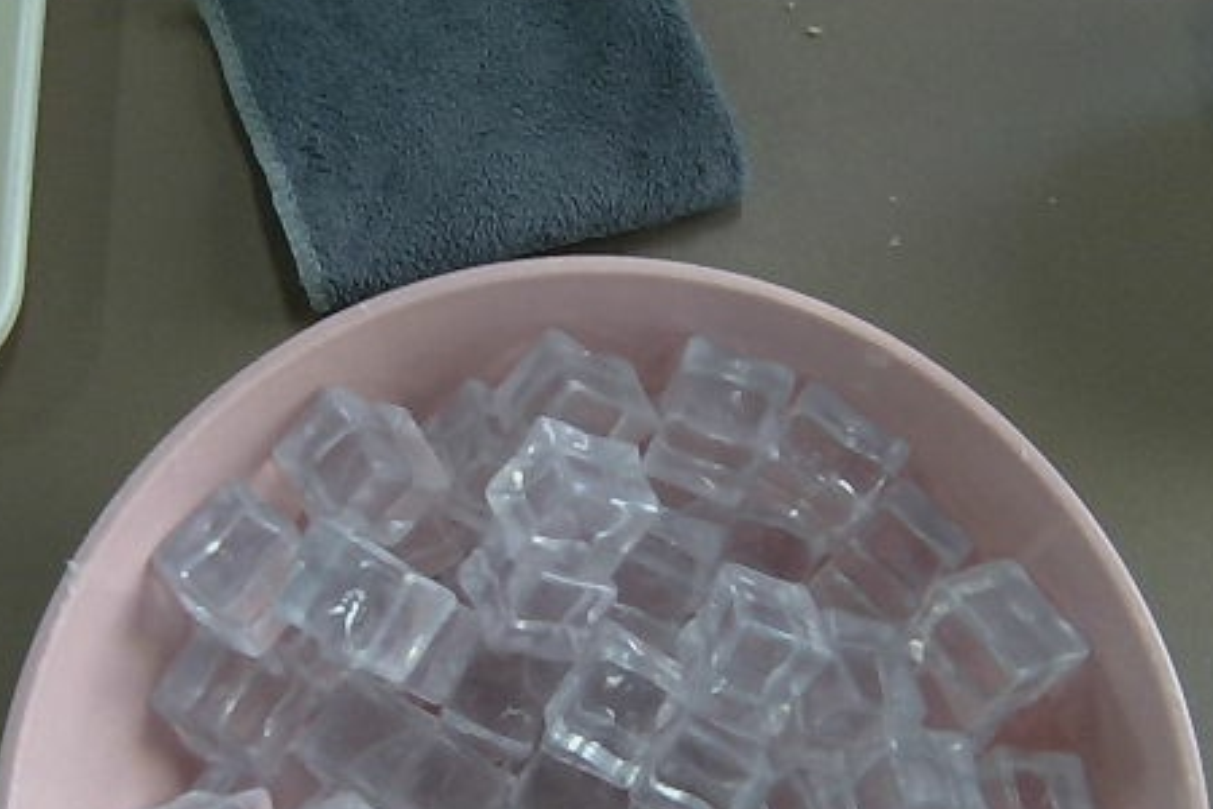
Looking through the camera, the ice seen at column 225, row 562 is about 0.230 m away.
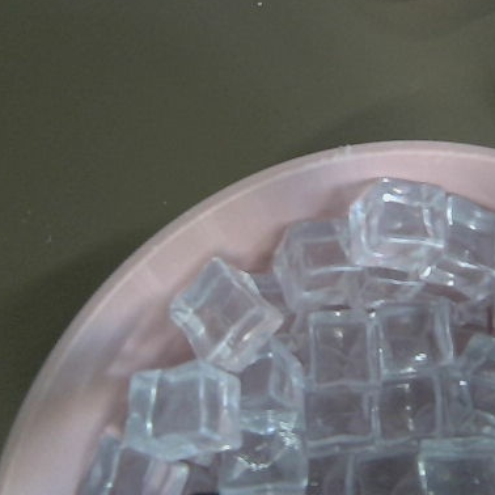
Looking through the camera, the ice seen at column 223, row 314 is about 0.174 m away.
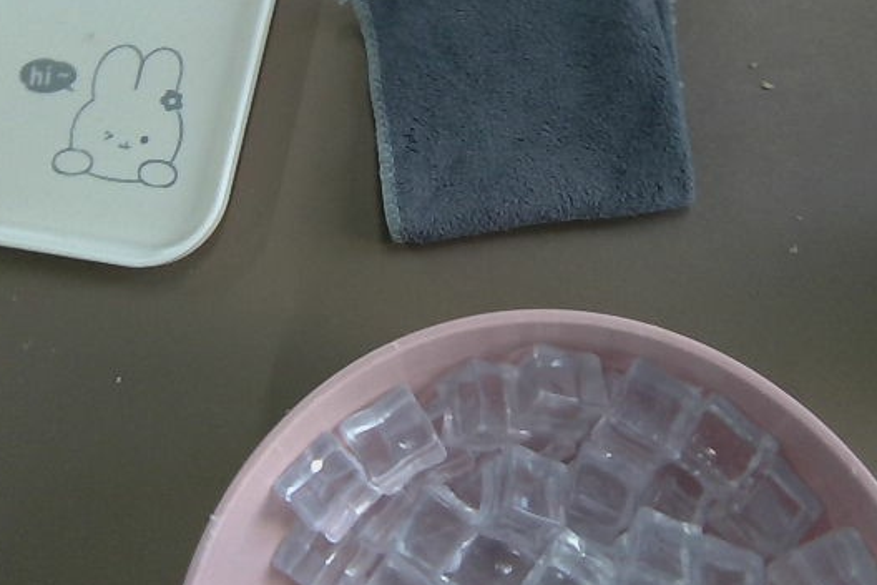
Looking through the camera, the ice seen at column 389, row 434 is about 0.235 m away.
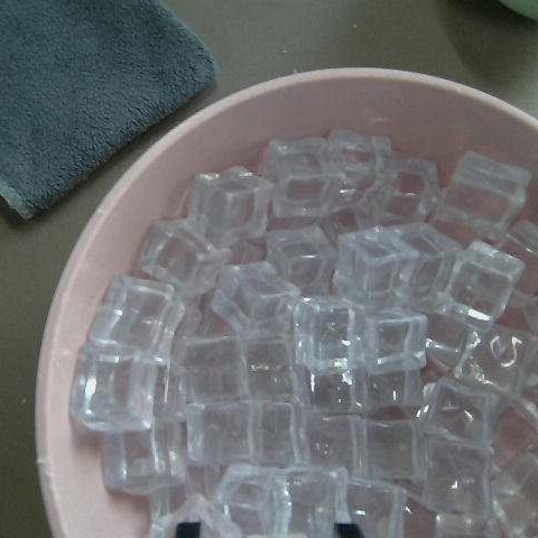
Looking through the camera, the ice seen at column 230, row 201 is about 0.182 m away.
